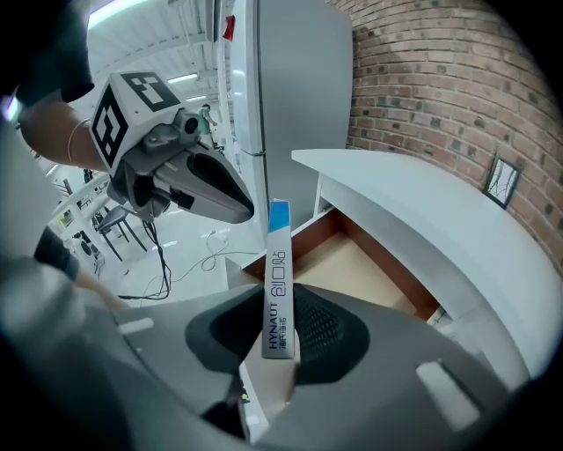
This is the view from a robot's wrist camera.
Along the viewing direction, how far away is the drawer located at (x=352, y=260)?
Depth: 30.1 centimetres.
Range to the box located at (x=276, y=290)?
10.1 centimetres from the camera.
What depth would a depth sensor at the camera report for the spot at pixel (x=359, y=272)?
Approximately 27.5 centimetres.
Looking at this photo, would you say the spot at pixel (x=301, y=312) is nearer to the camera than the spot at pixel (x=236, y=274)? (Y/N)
Y
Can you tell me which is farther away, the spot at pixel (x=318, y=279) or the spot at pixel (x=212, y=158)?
The spot at pixel (x=318, y=279) is further.
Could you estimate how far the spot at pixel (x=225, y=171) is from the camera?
I'd say 15.6 centimetres.
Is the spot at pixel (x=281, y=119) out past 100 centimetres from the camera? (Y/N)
N
